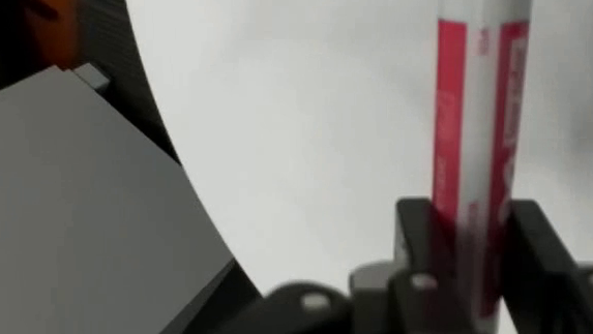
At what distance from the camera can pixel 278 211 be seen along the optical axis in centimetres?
42.8

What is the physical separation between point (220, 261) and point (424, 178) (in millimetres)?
959

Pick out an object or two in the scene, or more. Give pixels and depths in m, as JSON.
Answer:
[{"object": "marker", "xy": [484, 92], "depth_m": 0.148}]

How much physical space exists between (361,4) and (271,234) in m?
0.154

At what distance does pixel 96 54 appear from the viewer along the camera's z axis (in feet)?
4.621

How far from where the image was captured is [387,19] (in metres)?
0.340

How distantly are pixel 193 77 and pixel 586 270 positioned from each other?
306 millimetres

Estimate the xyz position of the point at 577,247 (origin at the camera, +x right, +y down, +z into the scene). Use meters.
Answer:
(0.130, 0.037, 0.347)

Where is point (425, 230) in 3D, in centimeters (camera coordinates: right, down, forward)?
(2.6, 1.2, 14.9)

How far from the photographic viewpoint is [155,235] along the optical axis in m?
1.236

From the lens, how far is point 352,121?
14.74 inches

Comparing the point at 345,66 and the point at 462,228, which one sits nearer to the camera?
the point at 462,228

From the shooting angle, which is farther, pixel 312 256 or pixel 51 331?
pixel 51 331

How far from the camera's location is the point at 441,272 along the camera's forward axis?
133mm

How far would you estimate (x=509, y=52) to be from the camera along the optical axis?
14.6 centimetres

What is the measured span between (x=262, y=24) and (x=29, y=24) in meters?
1.189

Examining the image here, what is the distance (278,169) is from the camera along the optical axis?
0.412 metres

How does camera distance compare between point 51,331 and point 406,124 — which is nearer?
point 406,124
